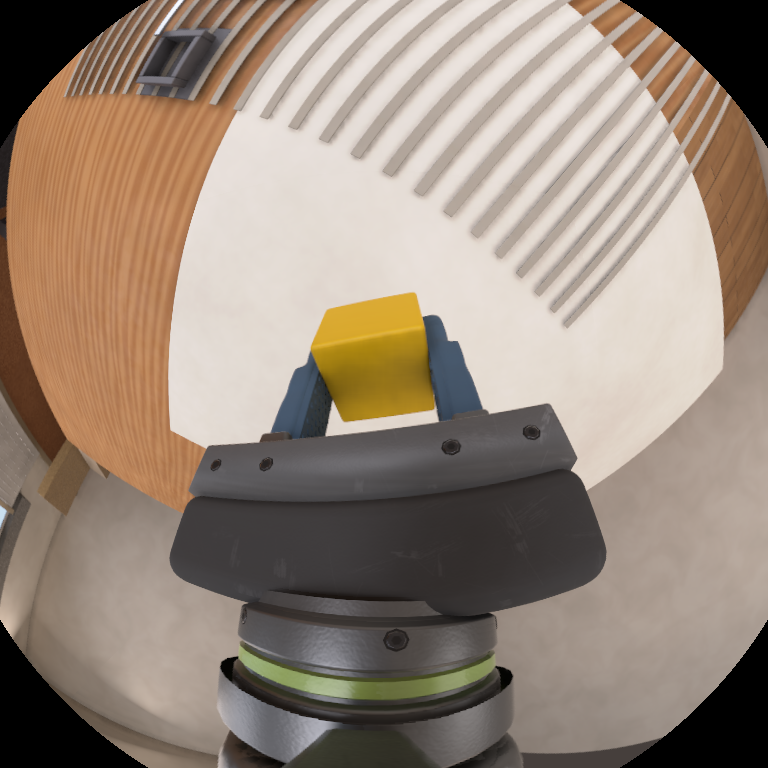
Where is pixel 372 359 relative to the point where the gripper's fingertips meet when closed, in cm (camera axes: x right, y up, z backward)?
(-0.2, -1.5, 3.6)

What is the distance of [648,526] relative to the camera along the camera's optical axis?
4.176ft

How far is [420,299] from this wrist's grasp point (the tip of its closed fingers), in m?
0.192

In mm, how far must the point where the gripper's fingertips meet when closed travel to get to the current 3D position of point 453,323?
218

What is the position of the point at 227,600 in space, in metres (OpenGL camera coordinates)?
(-1.503, -2.079, -1.708)

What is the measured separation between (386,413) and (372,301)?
0.058 meters

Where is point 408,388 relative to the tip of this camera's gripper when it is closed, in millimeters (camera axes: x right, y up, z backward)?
(14, -27, 25)

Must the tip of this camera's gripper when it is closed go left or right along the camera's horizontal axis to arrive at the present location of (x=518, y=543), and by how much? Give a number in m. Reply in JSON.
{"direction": "right", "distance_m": 0.028}

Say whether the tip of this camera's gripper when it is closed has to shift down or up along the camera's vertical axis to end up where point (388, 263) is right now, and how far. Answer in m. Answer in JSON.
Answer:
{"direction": "up", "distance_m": 0.113}

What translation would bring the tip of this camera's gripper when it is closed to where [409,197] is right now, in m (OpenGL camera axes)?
(0.030, 0.173, -0.089)

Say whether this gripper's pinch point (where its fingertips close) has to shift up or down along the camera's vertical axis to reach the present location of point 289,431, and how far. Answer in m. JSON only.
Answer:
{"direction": "down", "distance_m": 0.043}

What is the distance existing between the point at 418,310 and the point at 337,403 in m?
0.060

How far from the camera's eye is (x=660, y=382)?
1.319 ft

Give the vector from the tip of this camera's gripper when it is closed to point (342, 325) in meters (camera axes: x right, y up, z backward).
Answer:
(-0.016, 0.001, 0.031)

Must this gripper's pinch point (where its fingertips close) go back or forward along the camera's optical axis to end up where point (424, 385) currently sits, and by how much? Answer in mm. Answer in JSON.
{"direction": "back", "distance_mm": 26}

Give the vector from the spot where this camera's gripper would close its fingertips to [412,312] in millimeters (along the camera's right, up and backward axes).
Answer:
(15, 6, 36)

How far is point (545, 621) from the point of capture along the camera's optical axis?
1567 millimetres

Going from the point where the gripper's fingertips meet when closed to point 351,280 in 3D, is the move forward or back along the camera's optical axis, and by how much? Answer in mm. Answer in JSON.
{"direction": "forward", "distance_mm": 153}

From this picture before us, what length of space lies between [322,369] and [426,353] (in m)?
0.047

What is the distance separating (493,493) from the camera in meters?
0.050
